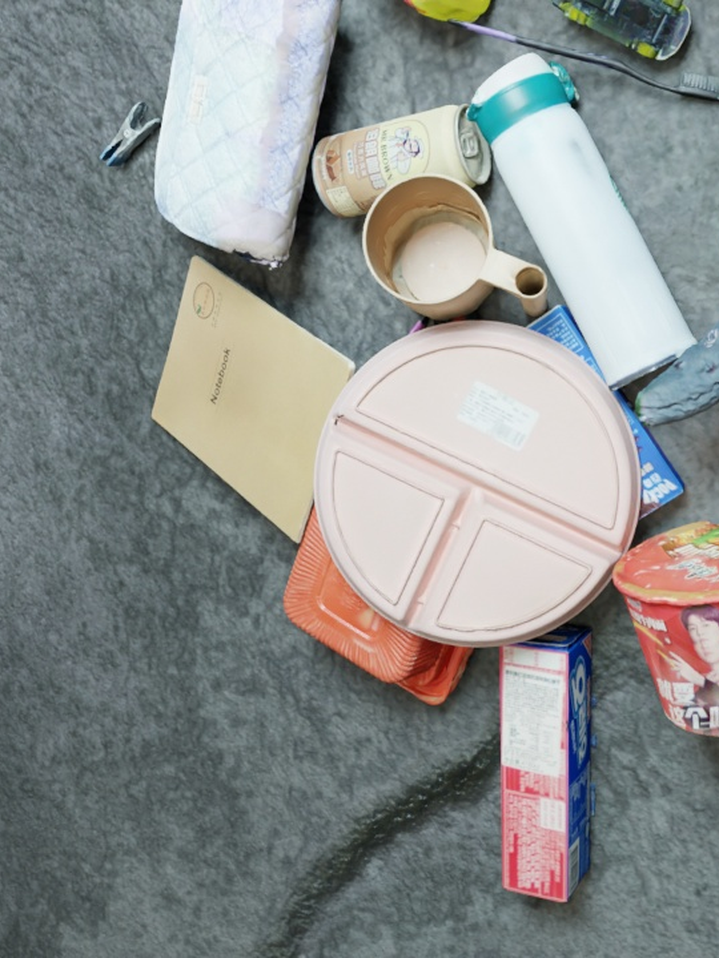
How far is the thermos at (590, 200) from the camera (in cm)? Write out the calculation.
Opposite edges: (505, 64), (652, 371)
Physical size parallel to the image plane ≈ 22.8 cm
Apparent size = sqrt((652 - 505)^2 + (371 - 64)^2) = 340 px
Focal length ≈ 1220 px
Distance = focal length * physical size / apparent size = 1220 * 22.8 / 340 = 81.8 cm
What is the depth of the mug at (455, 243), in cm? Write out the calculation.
Opposite edges: (370, 272), (545, 272)
Physical size parallel to the image plane ≈ 11.9 cm
Apparent size = 545 - 370 = 175 px
Distance = focal length * physical size / apparent size = 1220 * 11.9 / 175 = 83.0 cm
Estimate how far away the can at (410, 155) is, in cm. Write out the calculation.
Opposite edges: (313, 183), (485, 139)
Physical size parallel to the image plane ≈ 12.5 cm
Apparent size = sqrt((485 - 313)^2 + (183 - 139)^2) = 178 px
Distance = focal length * physical size / apparent size = 1220 * 12.5 / 178 = 85.7 cm
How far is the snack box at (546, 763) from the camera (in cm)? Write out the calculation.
Opposite edges: (553, 630), (553, 901)
Physical size parallel to the image plane ≈ 20.6 cm
Apparent size = 901 - 630 = 271 px
Distance = focal length * physical size / apparent size = 1220 * 20.6 / 271 = 92.7 cm
